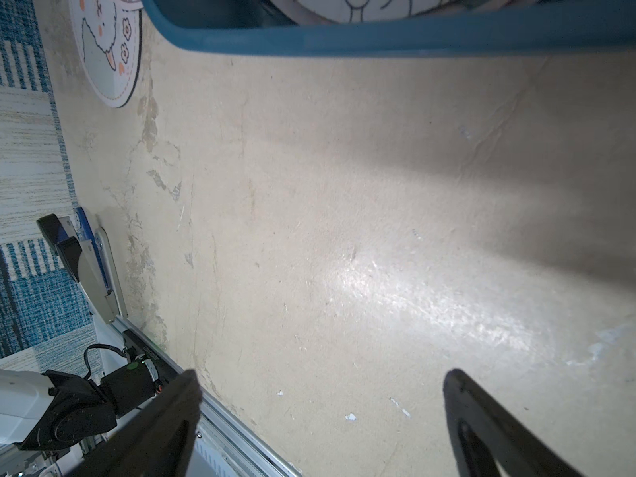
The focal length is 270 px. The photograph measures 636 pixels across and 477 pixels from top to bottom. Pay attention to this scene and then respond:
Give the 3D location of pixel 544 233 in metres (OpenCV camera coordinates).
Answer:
(0.104, -0.002, 0.121)

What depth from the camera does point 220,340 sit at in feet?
1.032

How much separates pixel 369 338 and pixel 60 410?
41.3cm

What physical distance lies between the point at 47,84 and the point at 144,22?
42.3 centimetres

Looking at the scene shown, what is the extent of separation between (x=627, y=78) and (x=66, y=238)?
67.0cm

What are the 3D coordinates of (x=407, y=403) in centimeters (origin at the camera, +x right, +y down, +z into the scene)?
(6.2, 10.6, 18.4)

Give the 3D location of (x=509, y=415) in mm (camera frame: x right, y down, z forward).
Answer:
(52, 44, 71)

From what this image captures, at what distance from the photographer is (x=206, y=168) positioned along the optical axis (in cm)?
25.8

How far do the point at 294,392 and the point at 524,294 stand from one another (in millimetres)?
207

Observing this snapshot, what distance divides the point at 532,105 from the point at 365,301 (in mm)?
133

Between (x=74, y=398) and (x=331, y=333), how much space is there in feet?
1.265

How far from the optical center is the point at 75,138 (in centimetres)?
44.8

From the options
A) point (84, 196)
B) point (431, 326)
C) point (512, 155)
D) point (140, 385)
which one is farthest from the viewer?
point (84, 196)

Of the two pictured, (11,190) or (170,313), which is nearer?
(170,313)

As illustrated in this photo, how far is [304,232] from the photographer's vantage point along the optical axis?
204mm

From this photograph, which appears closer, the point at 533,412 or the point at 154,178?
the point at 533,412

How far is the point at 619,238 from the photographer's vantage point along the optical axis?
10.7cm

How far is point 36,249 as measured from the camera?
553mm

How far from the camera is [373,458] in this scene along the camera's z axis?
8.42 inches

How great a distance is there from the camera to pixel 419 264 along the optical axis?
15.8 centimetres

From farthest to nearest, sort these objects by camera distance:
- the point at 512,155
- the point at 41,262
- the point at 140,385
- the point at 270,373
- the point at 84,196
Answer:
the point at 41,262, the point at 84,196, the point at 140,385, the point at 270,373, the point at 512,155

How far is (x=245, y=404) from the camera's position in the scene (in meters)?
0.314

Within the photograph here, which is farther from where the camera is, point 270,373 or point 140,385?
point 140,385
